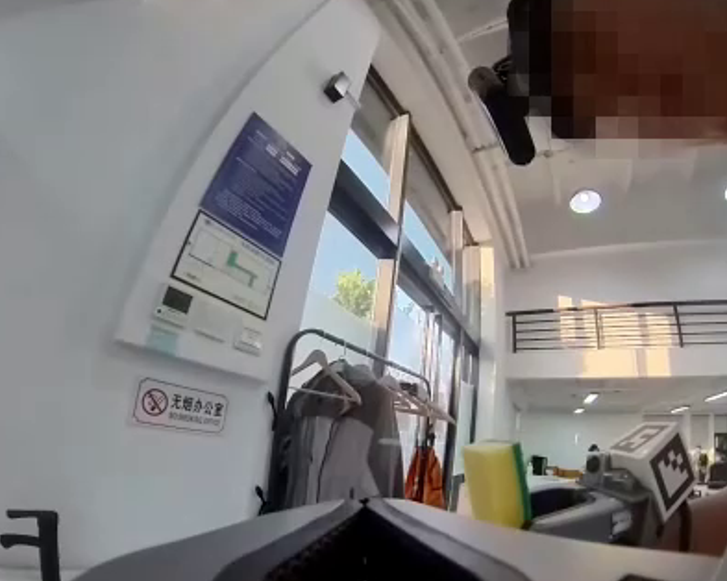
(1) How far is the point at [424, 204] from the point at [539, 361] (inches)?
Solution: about 115.4 in
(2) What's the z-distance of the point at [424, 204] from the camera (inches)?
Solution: about 135.7 in
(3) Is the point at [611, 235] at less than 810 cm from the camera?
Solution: yes
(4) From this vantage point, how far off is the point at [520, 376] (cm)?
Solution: about 388.4 cm
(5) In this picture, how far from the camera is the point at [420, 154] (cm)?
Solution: about 344.6 cm
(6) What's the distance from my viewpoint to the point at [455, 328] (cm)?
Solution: about 314.4 cm
